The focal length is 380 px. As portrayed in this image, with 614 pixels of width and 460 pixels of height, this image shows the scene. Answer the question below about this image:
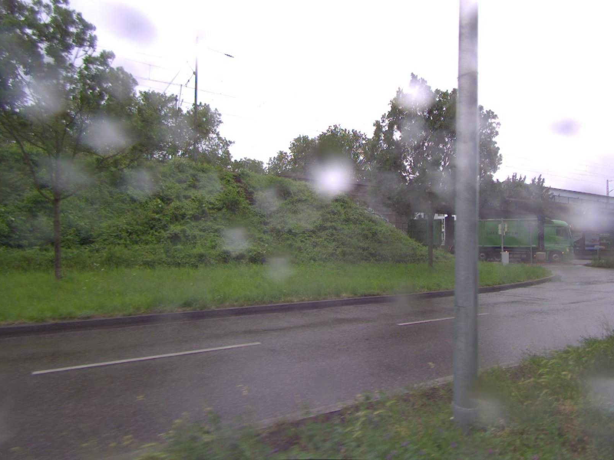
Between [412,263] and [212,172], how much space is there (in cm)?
1362

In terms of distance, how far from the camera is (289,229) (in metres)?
20.6

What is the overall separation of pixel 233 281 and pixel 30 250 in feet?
23.5

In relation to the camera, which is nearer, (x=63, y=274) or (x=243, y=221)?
(x=63, y=274)

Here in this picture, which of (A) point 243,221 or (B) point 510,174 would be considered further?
(B) point 510,174

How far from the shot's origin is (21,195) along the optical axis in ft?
55.5

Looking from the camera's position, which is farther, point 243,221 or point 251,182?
point 251,182

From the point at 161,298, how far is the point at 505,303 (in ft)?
29.0

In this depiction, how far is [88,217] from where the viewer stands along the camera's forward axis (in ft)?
55.2

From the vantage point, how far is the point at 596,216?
56080mm

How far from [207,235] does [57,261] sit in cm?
718

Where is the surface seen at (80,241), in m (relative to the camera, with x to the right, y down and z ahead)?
(-9.15, 0.46, 15.71)

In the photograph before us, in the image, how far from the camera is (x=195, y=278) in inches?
494

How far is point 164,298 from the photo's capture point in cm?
903

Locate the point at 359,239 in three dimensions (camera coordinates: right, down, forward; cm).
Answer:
(313, 50, 2221)

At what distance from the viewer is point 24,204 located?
52.0 ft

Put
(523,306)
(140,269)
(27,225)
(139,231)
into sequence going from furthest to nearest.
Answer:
(139,231) → (27,225) → (140,269) → (523,306)

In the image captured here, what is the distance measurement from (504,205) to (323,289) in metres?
39.2

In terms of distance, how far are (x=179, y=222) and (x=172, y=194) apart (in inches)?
91.2

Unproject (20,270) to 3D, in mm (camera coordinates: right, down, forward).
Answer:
(-8986, 1227, 12315)

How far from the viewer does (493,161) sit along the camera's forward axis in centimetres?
1835

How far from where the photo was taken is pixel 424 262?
19098mm

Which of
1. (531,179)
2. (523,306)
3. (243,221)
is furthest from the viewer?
(531,179)
